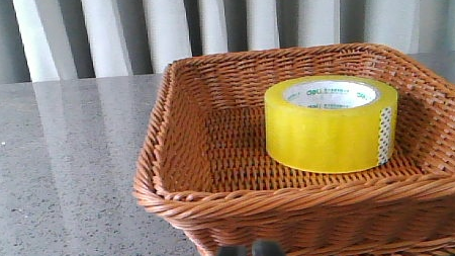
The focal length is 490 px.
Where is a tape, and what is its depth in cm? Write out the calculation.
Location: (331, 123)
Opposite edges: (265, 124), (395, 124)
Span in pixels = 395 − 265 = 130 px
Actual span ≈ 10.8 cm
Depth = focal length × actual span ÷ span in pixels = 490 × 10.8 ÷ 130 = 40.7 cm
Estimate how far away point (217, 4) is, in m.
0.733
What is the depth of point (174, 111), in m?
0.409
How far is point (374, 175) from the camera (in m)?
0.401
